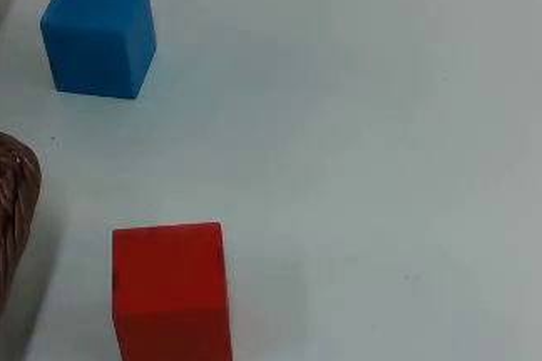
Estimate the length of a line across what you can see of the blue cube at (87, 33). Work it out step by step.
Physical size ≈ 6.9 cm
Opposite edges: (41, 29), (155, 39)
Size in the image = √((155 − 41)² + (39 − 29)²) = 114 px
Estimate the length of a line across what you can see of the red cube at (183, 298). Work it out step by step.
Physical size ≈ 4.8 cm
Opposite edges: (113, 303), (227, 295)
Size in the image = √((227 − 113)² + (303 − 295)²) = 114 px
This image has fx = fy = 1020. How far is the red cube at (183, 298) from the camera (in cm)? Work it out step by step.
Depth = focal length × physical size ÷ size in the image = 1020 × 4.8 ÷ 114 = 42.9 cm
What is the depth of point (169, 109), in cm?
58.4
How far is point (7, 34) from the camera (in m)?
0.636
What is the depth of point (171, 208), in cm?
53.4
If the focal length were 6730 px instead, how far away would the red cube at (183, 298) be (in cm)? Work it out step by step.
Depth = focal length × physical size ÷ size in the image = 6730 × 4.8 ÷ 114 = 283.4 cm
